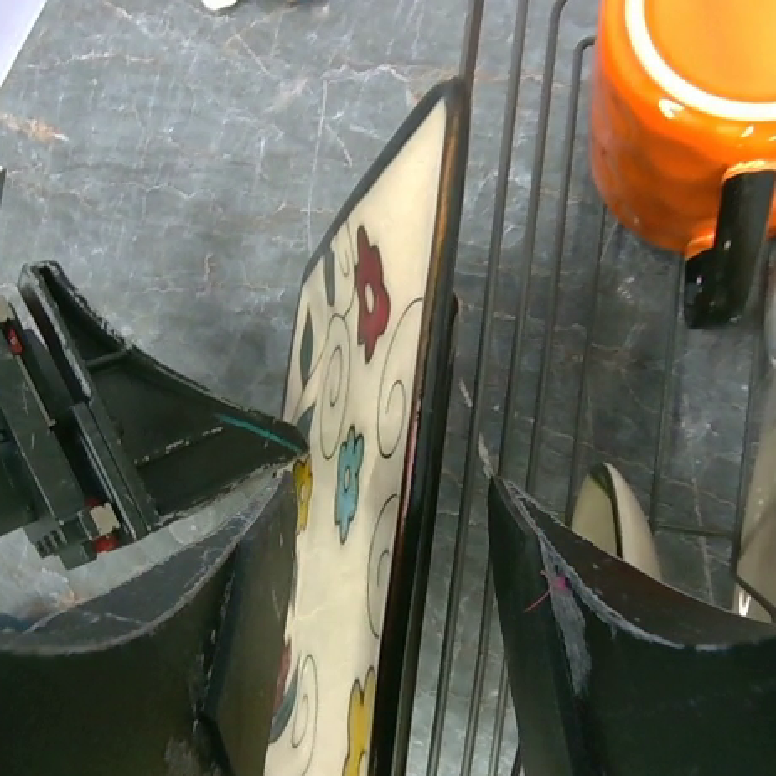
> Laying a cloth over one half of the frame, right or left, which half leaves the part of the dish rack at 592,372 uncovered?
left
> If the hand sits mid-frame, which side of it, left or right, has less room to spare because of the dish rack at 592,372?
right
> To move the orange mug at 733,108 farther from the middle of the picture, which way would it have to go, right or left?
right
